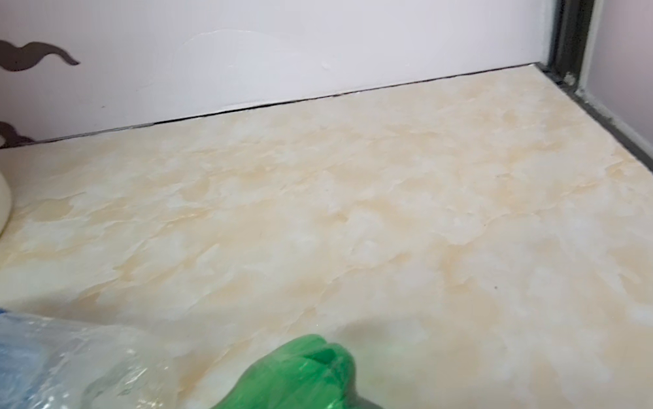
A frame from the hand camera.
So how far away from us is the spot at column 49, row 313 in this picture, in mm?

About 289 mm.

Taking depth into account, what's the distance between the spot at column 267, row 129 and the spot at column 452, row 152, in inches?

About 6.5 in.

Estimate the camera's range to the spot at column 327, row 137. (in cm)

About 38.5 cm.

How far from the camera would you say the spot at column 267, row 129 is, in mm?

About 410 mm.

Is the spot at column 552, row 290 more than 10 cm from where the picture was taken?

Yep.

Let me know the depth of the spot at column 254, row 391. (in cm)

About 16.4 cm.

